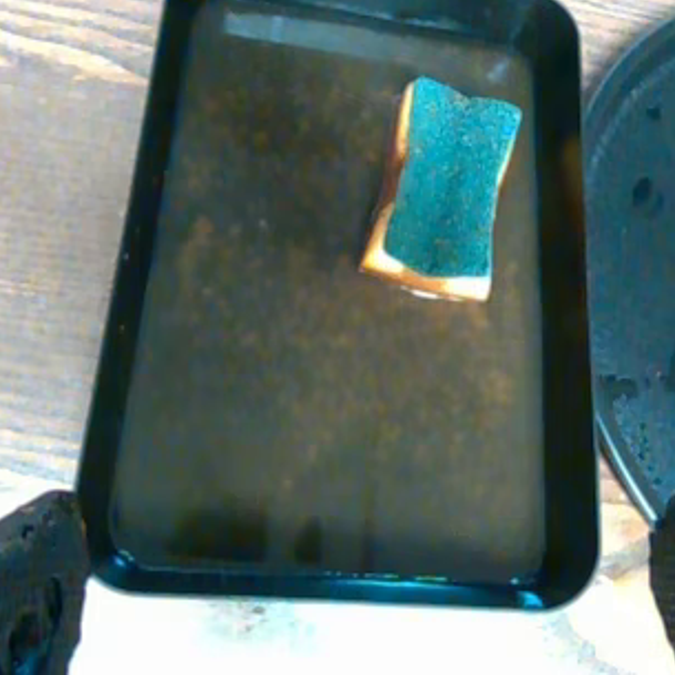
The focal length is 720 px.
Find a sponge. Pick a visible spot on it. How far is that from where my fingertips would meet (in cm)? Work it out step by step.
Where the fingertips would meet: pixel (363, 532), depth ~ 9.5 cm
Sponge: pixel (457, 131), depth ~ 31.9 cm
Forward = object depth - fingertip depth = 31.9 - 9.5 = 22.4 cm
Right of the fingertips ~ 3.9 cm
Down from the fingertips ~ -9.9 cm
Straight-line distance = sqrt(forward**2 + right**2 + down**2) = sqrt(22.4**2 + 3.9**2 + (-9.9)**2) = 24.8 cm
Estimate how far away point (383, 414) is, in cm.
29.9
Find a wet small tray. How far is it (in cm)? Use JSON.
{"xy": [344, 454], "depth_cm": 29.1}
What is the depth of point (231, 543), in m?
0.27
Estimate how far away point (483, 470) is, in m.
0.30
